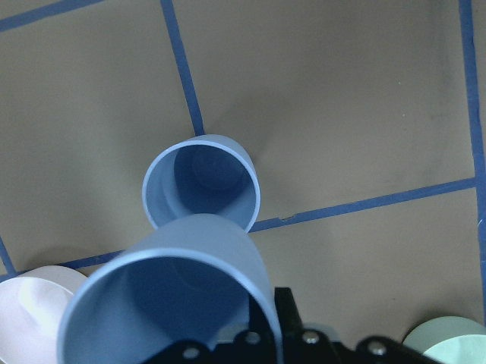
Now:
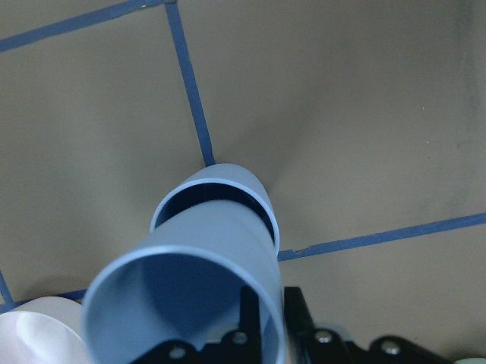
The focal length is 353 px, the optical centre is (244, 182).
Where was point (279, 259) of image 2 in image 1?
[267, 228]
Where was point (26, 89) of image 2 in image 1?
[25, 66]
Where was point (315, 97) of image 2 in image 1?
[299, 73]
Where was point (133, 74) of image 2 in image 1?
[127, 52]
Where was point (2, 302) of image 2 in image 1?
[4, 272]
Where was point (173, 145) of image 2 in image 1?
[166, 119]
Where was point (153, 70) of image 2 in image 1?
[145, 47]
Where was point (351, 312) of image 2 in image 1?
[334, 276]
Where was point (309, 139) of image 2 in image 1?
[293, 113]
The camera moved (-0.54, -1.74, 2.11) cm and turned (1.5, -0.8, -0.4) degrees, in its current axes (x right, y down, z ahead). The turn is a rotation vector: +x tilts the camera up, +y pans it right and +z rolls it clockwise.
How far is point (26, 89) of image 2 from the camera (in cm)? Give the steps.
In image 1: (25, 66)
Lens distortion: small
Corrected for the turn = (25, 66) rotated by (-1.5, 0.8, 0.4) degrees = (34, 76)
Disparity in y = 76 - 89 = -13 px
Pixels from centre = 76 - 182 = -106 px
Depth = (focal length * move down - pixels from centre * move ahead) / disparity = (353 * (-1.74) - (-106) * 2.11) / (-13) = (-614.22 - (-223.66)) / (-13) = -390.56 / (-13) = 30.0 cm
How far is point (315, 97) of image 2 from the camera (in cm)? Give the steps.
In image 1: (299, 73)
Lens distortion: small
Corrected for the turn = (299, 73) rotated by (-1.5, 0.8, 0.4) degrees = (304, 83)
Disparity in y = 83 - 97 = -14 px
Pixels from centre = 83 - 182 = -99 px
Depth = (focal length * move down - pixels from centre * move ahead) / disparity = (353 * (-1.74) - (-99) * 2.11) / (-14) = (-614.22 - (-208.89)) / (-14) = -405.33 / (-14) = 29.0 cm
